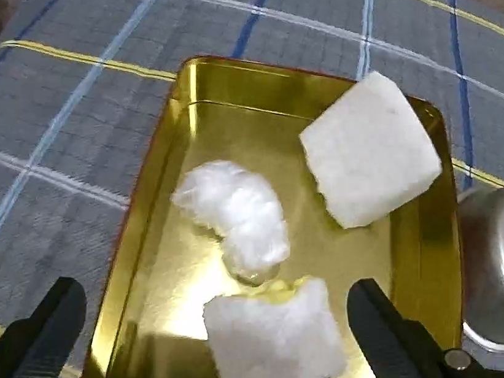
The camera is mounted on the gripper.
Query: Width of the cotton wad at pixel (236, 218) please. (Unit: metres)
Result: 0.039 metres
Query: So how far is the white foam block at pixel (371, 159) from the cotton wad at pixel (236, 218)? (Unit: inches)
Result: 3.3 inches
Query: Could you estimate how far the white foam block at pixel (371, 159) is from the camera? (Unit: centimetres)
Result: 20.2 centimetres
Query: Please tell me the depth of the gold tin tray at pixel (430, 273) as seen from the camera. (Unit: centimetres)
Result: 19.0 centimetres
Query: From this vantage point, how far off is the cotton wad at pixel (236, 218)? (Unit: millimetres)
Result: 191 millimetres
